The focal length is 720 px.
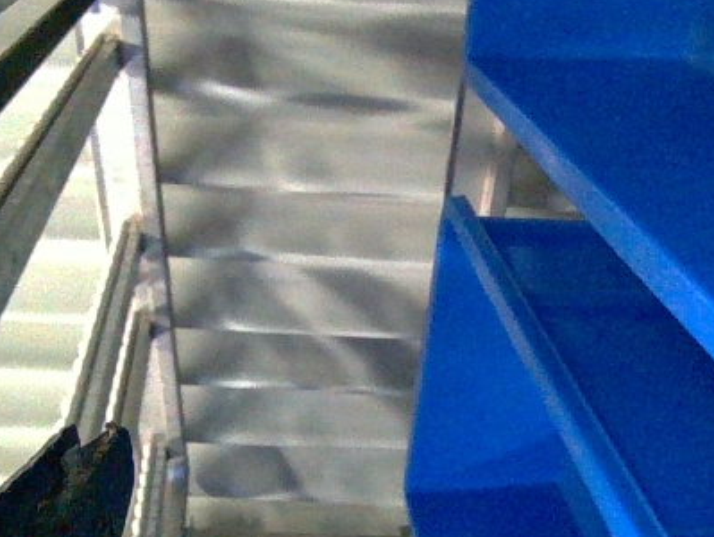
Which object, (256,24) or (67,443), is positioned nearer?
(67,443)

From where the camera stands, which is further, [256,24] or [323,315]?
[323,315]

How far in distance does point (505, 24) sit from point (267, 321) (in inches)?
31.39

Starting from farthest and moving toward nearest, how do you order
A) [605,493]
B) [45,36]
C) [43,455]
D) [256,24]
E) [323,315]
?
[323,315], [256,24], [45,36], [605,493], [43,455]

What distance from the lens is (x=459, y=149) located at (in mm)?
988

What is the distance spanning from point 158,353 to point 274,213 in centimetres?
29.7

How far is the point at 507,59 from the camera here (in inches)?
18.75

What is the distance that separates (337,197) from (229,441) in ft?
1.722

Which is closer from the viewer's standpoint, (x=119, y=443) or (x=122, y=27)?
(x=119, y=443)

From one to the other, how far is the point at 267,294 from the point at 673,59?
0.788 meters

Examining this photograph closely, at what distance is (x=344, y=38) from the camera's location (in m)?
0.962

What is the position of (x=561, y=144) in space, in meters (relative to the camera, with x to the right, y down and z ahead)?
(0.100, -0.061, 0.348)

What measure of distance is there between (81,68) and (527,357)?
2.045 ft

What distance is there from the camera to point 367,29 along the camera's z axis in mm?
958

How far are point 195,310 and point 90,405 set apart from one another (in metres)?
0.429

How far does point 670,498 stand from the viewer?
10.83 inches

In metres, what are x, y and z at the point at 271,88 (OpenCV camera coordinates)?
(-0.116, -0.245, 0.993)

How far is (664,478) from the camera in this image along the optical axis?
0.933 feet

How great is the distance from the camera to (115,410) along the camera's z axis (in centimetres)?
92.1

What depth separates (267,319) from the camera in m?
1.184

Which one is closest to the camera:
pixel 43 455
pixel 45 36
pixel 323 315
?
pixel 43 455

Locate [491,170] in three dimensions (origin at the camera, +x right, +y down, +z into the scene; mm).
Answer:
(180, -130, 956)

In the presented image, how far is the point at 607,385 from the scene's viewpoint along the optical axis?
1.123 ft
